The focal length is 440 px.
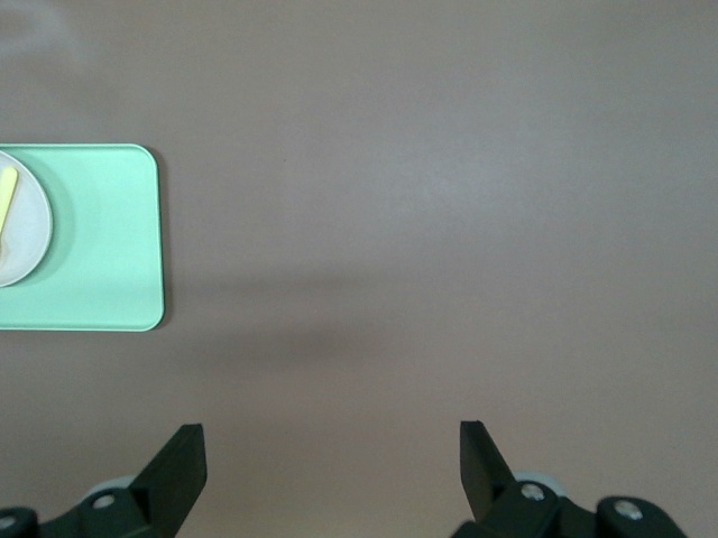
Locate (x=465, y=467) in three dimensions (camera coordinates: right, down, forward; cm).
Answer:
(3.4, 6.5, 14.1)

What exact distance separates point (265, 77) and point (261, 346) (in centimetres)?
37.6

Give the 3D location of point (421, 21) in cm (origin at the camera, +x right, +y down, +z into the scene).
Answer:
(7.9, -33.1, 57.2)

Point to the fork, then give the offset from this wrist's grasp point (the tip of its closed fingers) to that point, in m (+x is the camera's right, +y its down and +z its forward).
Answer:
(7,194), offset (-0.489, -0.168, 0.442)

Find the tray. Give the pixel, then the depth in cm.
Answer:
[107,241], 61.8 cm

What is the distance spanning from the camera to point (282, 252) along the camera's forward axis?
61.4 cm

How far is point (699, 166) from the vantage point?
579 mm

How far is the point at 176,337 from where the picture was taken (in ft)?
2.078

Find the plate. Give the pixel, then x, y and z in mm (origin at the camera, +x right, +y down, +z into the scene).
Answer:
(29, 231), at (-477, -57, 618)

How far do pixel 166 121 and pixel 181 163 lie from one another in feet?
0.196

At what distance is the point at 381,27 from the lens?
0.575m

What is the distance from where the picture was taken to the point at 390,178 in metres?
0.597

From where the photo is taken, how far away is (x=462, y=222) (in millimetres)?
600

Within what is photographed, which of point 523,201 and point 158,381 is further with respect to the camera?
point 158,381

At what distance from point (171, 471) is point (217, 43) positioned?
0.607m

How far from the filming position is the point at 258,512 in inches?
25.97

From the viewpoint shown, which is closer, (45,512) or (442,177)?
(442,177)

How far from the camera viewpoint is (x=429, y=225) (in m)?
0.602

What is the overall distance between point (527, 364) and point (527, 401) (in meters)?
0.055
